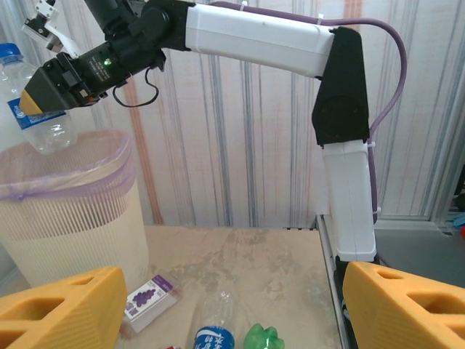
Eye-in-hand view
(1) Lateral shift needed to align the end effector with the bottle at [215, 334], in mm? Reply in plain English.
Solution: To be in line with the bottle at [215, 334], the fingertips should slide 24 millimetres to the left.
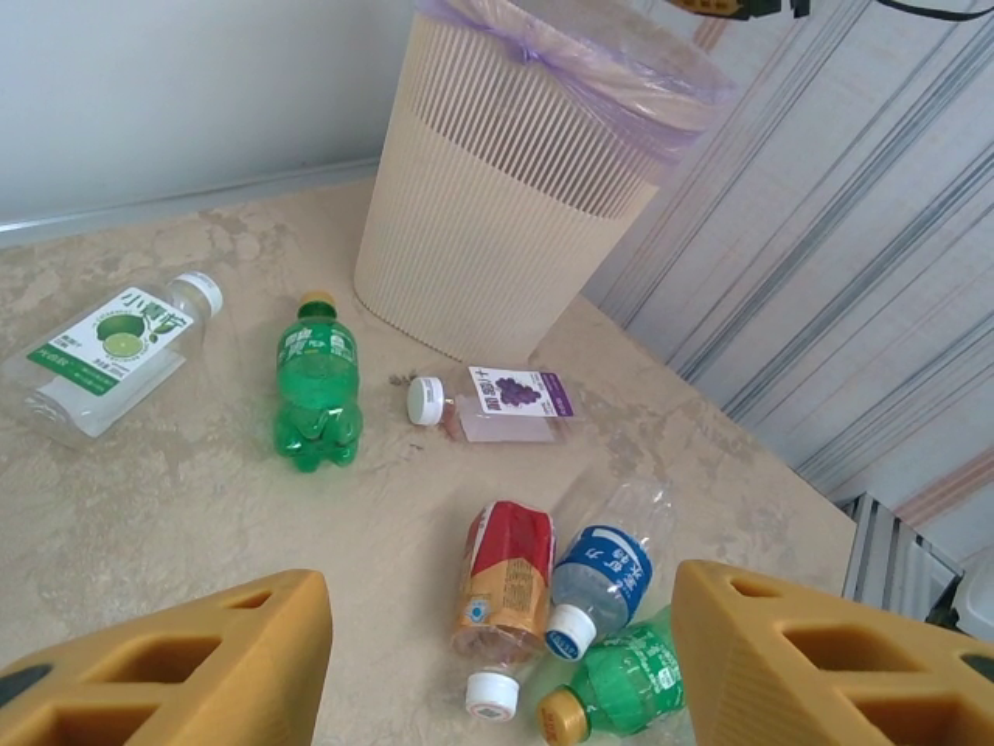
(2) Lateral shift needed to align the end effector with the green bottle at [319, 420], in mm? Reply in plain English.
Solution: To be in line with the green bottle at [319, 420], the fingertips should slide 120 millimetres to the left.
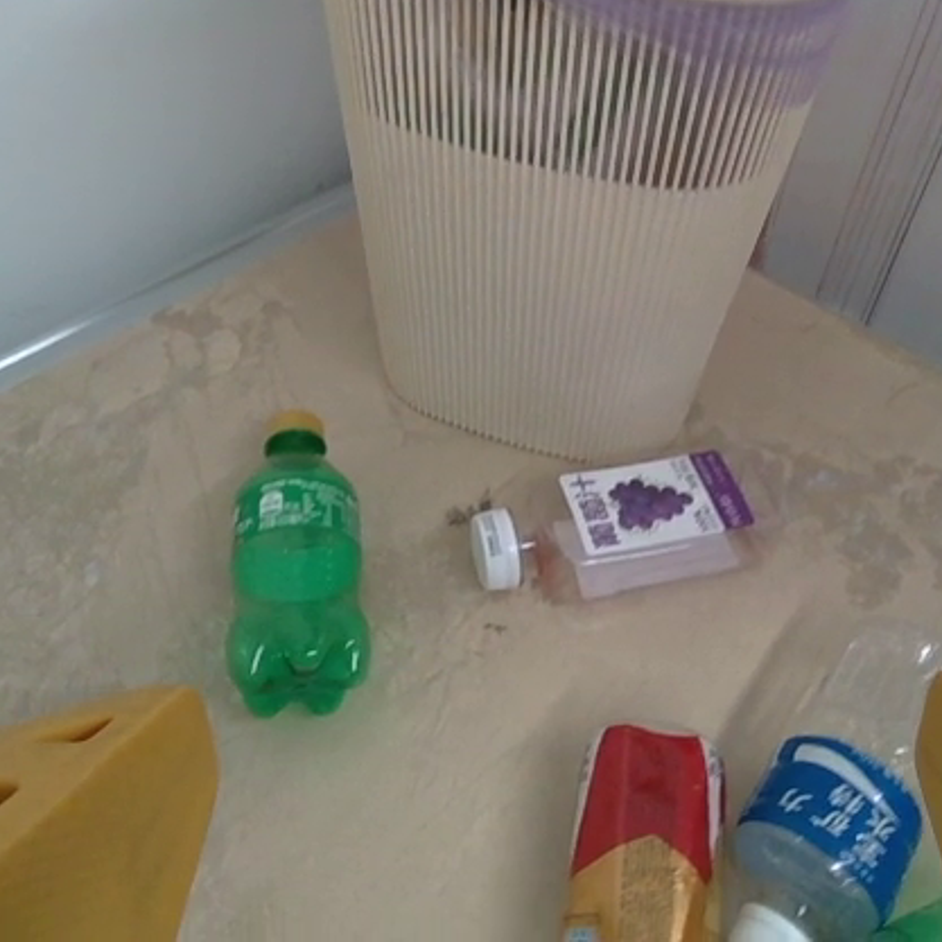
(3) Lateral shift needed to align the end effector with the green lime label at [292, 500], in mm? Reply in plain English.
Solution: To be in line with the green lime label at [292, 500], the fingertips should slide 125 millimetres to the left.
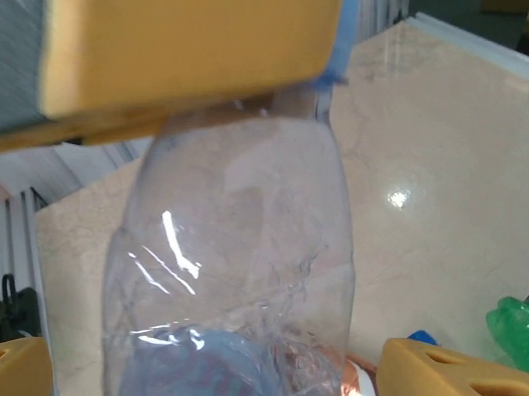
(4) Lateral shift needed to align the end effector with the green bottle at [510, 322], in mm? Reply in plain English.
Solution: To be in line with the green bottle at [510, 322], the fingertips should slide 239 millimetres to the right.
